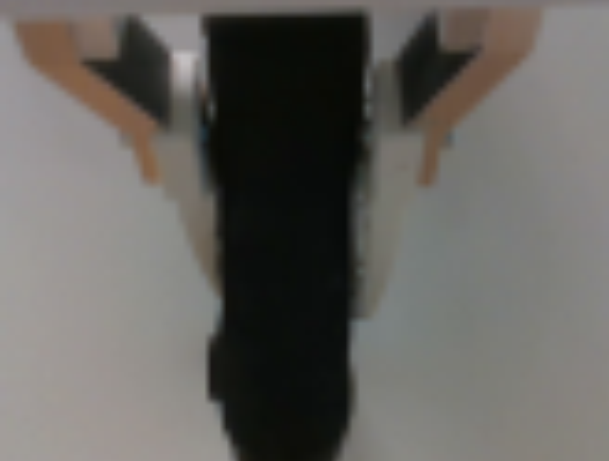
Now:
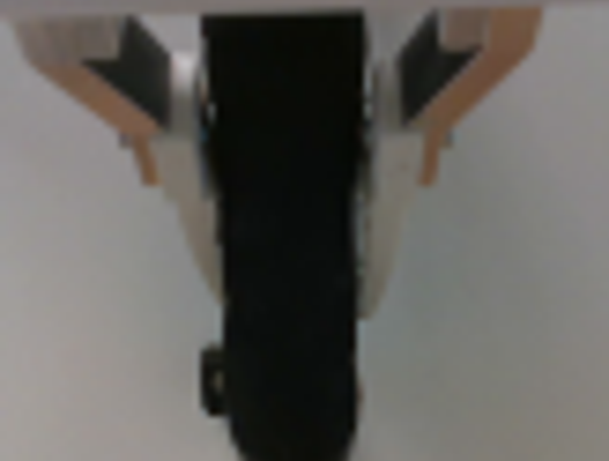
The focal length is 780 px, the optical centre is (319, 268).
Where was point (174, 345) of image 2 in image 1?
out of view
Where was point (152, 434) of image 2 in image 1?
out of view
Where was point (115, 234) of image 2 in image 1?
out of view
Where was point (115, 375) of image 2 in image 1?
out of view
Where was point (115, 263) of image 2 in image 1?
out of view
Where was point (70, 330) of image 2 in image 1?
out of view
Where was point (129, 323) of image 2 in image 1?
out of view
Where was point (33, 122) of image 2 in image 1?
out of view
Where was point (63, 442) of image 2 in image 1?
out of view
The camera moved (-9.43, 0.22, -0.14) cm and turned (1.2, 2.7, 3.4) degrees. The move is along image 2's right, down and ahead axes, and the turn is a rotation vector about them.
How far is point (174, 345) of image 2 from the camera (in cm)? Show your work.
Same point in image 1: out of view, so can't triangulate
Depth: about 28.9 cm
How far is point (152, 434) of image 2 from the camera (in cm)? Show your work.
Same point in image 1: out of view, so can't triangulate
Depth: about 28.8 cm
